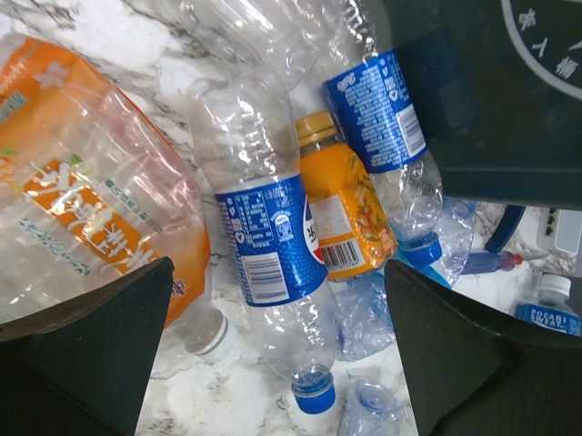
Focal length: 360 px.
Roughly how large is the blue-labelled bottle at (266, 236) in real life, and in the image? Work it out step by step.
Real size: about 23.1 cm
Edges: (230, 78), (307, 413)
Apparent size = sqrt((307 - 230)^2 + (413 - 78)^2) = 344 px
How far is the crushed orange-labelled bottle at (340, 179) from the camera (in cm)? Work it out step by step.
Real size: about 11.3 cm
Edges: (321, 112), (366, 272)
Apparent size = sqrt((366 - 321)^2 + (272 - 112)^2) = 166 px
Distance = focal length * real size / apparent size = 360 * 11.3 / 166 = 24.5 cm
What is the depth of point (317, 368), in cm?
24.9
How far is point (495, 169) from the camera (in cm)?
24.7
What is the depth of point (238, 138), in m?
0.202
